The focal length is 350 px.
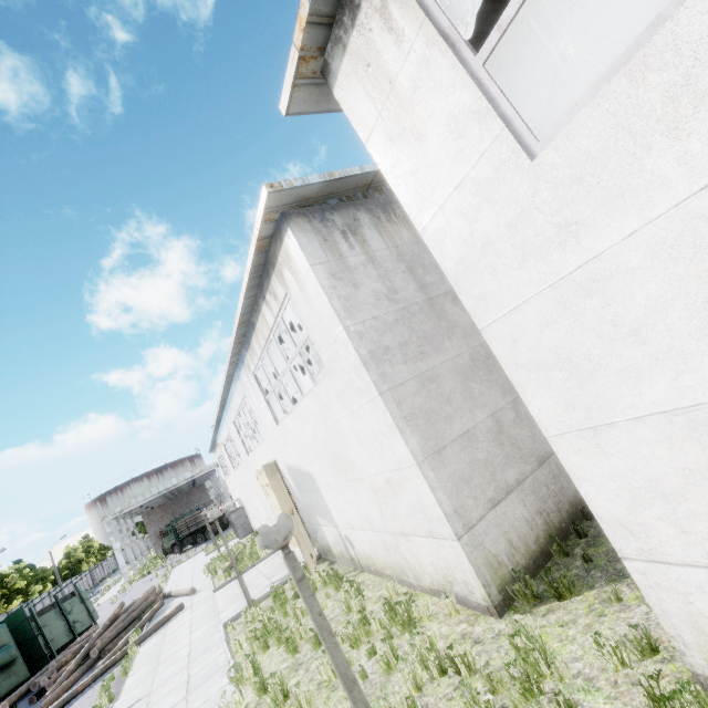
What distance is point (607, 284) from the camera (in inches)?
112

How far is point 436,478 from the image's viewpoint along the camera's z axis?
6020 millimetres

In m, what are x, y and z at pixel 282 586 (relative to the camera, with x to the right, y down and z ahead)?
(-2.33, 7.62, 11.58)

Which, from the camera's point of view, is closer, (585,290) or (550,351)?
(585,290)

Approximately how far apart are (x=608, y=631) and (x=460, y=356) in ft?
15.0

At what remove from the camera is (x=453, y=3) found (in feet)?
16.4

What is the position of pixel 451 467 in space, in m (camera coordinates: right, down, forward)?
(1.72, 1.99, 6.22)

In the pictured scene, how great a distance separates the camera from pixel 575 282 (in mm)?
3037

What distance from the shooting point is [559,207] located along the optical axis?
295cm

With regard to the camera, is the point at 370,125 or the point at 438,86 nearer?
the point at 438,86

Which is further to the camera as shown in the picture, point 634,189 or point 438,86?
point 438,86

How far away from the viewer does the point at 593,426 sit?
3322mm

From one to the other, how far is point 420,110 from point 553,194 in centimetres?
172

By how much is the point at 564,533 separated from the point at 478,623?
2347 mm

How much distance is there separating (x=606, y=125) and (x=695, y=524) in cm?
322

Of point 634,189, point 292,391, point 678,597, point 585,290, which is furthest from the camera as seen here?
point 292,391

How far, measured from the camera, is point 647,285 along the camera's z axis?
264cm

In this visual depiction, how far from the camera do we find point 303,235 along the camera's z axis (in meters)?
6.94

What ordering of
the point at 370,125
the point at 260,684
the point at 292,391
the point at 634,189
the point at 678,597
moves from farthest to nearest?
the point at 292,391, the point at 260,684, the point at 370,125, the point at 678,597, the point at 634,189

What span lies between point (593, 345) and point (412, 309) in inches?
172

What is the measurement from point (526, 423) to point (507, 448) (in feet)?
2.73

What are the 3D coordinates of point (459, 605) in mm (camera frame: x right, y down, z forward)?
(1897, 4518, 6355)

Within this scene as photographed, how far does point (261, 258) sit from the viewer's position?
8062 mm
